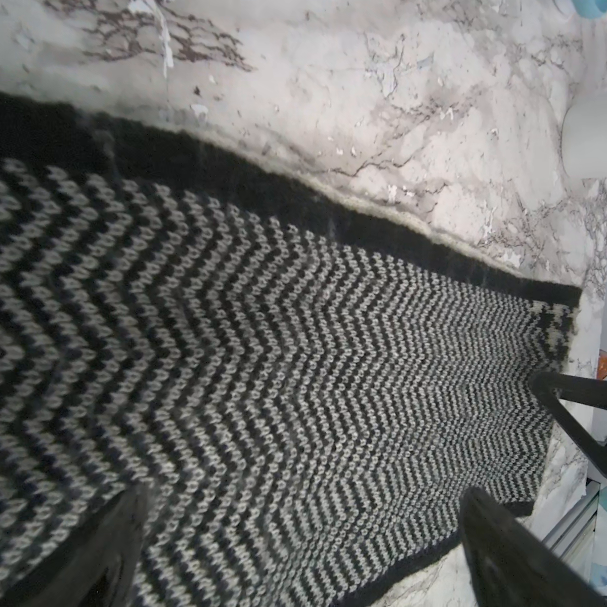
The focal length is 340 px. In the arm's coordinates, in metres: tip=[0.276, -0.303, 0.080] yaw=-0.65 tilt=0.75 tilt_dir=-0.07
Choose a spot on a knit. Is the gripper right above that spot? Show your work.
Knit: at (224, 325)
Where the gripper would land: (208, 430)
Offset right in the image ~ 0.007 m
Offset up in the image ~ 0.040 m
Image right, in the arm's axes = (cos(yaw), sin(yaw)) = (cos(-0.65), sin(-0.65)) = (0.796, -0.605)
Image up, in the arm's axes = (-sin(yaw), cos(yaw)) = (0.605, 0.796)
Move = offset right * image right + offset up * image up = 0.007 * (0.796, -0.605) + 0.040 * (0.605, 0.796) = (0.030, 0.028) m
New position = tip + move = (0.276, -0.303) + (0.030, 0.028) = (0.306, -0.275) m
Distance to move = sqrt(0.030**2 + 0.028**2) = 0.041 m
Lined up (within 0.02 m)? 0.041 >= 0.02, so no
